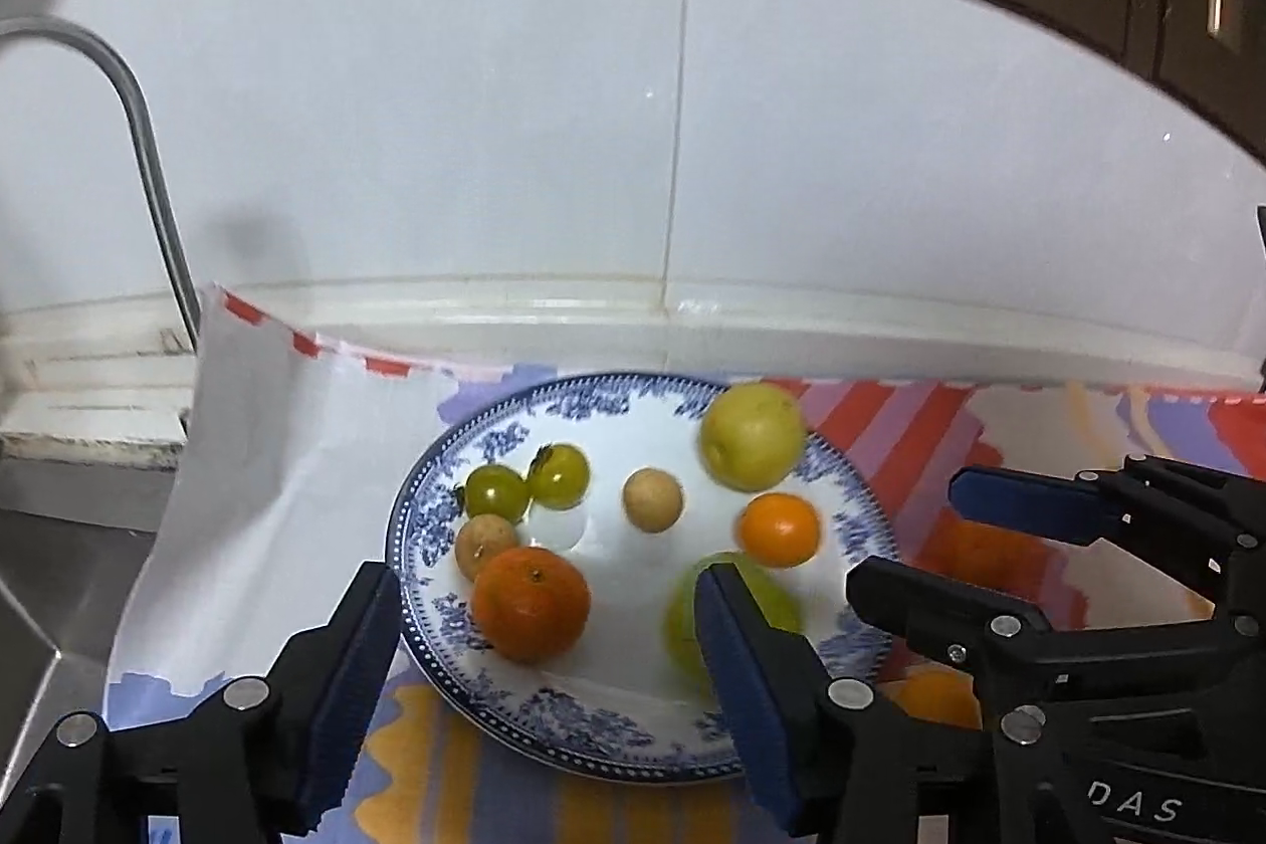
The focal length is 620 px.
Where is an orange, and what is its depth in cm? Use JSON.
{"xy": [530, 598], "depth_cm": 19.9}
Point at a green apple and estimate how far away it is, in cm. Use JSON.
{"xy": [753, 430], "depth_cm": 25.6}
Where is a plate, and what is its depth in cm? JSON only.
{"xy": [613, 711], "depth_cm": 19.2}
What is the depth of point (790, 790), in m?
0.064
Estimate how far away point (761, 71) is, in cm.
25.2
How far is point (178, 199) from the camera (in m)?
0.295
